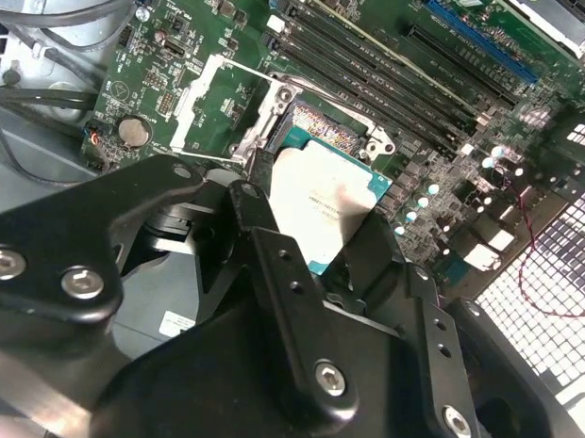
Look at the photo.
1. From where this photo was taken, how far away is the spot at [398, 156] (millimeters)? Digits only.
272
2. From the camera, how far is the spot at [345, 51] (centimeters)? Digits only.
23.5
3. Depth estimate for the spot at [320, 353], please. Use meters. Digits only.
0.066
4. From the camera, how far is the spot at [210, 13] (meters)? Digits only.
0.227
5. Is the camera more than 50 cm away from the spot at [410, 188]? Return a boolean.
false
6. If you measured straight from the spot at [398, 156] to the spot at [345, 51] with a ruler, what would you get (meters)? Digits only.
0.084
